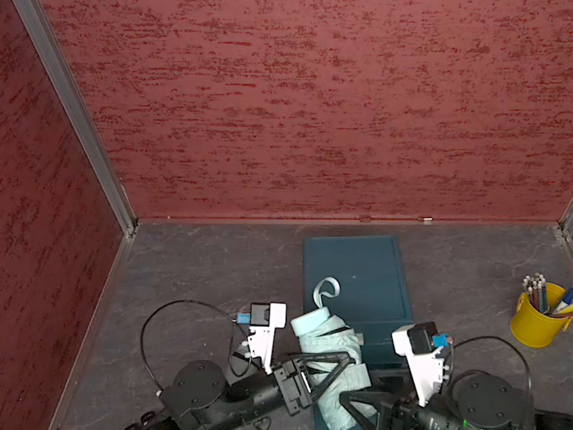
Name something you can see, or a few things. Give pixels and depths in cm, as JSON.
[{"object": "yellow pen cup", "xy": [554, 293], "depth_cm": 97.7}, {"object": "pens in cup", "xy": [536, 284], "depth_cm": 89.4}]
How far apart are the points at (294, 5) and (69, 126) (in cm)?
55.3
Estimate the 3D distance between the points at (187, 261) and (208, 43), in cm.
50.7
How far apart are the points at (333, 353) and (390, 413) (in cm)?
11.8
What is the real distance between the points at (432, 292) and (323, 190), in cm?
37.8
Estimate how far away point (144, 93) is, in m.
0.981
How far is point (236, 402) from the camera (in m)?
0.568
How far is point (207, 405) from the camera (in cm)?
50.0
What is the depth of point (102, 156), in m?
1.084
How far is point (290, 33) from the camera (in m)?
0.876
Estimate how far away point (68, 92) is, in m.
0.957
